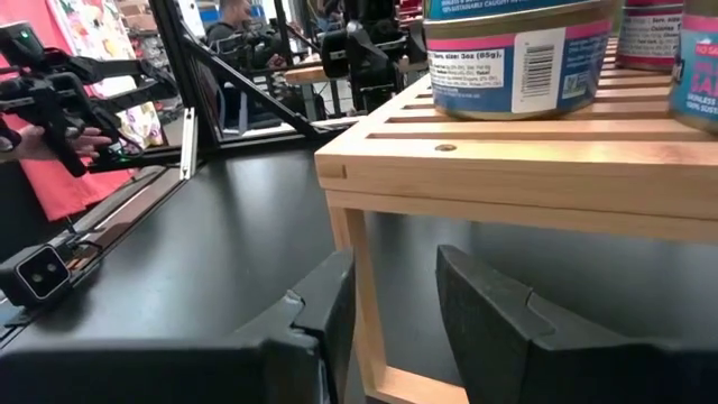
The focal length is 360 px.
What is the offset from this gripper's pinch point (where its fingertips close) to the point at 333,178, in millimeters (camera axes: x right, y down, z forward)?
(-20, -28, 48)

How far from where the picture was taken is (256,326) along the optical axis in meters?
0.06

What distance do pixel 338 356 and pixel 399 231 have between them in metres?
0.31

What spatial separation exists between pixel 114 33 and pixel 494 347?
3529 mm

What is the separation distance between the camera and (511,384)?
6.4cm

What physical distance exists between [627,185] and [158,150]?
772 millimetres

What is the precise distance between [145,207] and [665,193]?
58.9 centimetres

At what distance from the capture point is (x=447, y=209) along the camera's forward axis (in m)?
0.14

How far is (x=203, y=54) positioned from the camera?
0.68 metres

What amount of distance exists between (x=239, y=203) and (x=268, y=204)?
4.7 cm

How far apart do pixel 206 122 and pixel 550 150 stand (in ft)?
2.31

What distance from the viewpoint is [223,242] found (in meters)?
0.41

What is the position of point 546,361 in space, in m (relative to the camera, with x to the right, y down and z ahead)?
(0.028, 0.024, 0.053)

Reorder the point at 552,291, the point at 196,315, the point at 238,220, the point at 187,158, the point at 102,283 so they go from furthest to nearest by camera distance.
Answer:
the point at 187,158 > the point at 238,220 > the point at 102,283 > the point at 196,315 > the point at 552,291

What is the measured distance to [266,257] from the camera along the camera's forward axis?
373 mm

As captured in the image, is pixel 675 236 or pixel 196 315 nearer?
pixel 675 236

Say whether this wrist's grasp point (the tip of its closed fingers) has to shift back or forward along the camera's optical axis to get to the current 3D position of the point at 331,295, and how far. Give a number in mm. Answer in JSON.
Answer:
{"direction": "back", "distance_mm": 36}

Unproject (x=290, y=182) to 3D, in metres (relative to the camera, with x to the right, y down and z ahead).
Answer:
(-0.097, -0.028, 0.528)

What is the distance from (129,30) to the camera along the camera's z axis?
9.363 ft

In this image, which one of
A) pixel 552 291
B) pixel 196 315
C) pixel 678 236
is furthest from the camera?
pixel 196 315

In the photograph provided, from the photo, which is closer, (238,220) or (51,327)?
(51,327)

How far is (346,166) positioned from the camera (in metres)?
0.15

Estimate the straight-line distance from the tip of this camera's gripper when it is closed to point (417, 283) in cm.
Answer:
20.8

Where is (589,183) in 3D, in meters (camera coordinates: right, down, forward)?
(0.074, -0.006, 0.115)

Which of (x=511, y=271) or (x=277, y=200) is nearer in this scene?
(x=511, y=271)

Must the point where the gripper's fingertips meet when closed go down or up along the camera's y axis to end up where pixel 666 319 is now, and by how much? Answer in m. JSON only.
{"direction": "down", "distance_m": 0.060}

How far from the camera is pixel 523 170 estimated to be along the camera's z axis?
12.2cm
